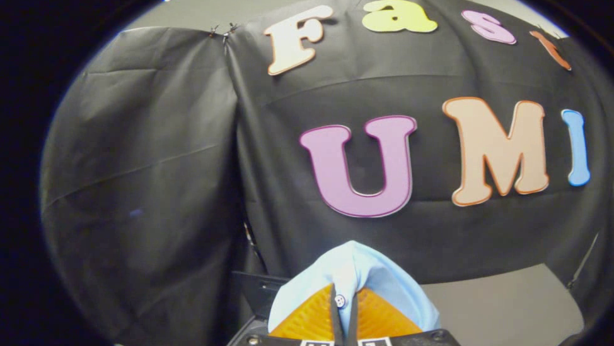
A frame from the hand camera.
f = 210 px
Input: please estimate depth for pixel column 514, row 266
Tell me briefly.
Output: Maybe 31.8 centimeters.
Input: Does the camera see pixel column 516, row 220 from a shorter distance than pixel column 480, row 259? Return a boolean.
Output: True
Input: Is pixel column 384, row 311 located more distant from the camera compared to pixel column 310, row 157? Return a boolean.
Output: False
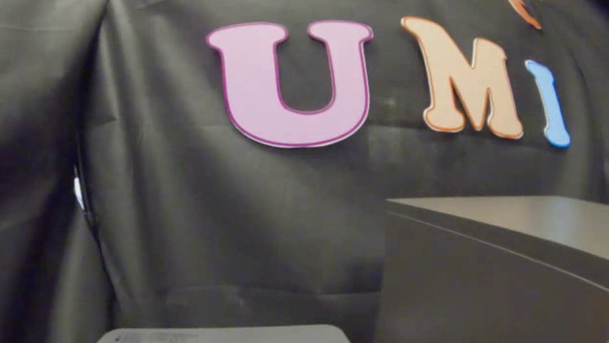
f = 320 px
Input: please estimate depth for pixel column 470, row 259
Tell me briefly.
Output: Maybe 22.0 centimeters.
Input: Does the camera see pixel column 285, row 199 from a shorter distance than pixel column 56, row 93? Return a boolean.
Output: False
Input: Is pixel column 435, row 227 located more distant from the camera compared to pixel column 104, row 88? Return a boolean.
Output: False
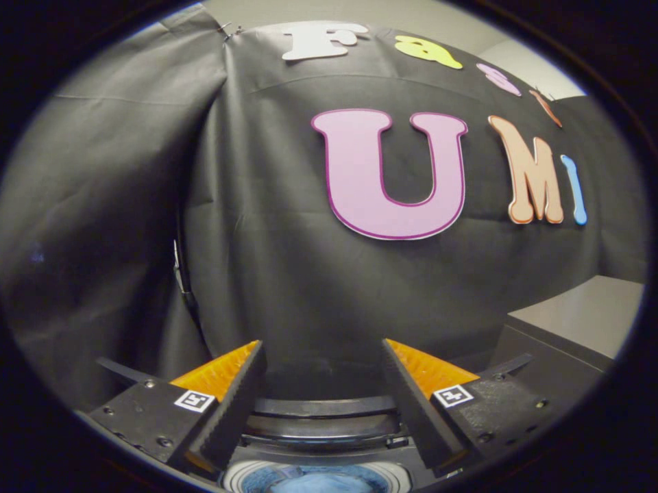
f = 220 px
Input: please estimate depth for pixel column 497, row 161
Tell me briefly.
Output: Maybe 34.7 centimeters.
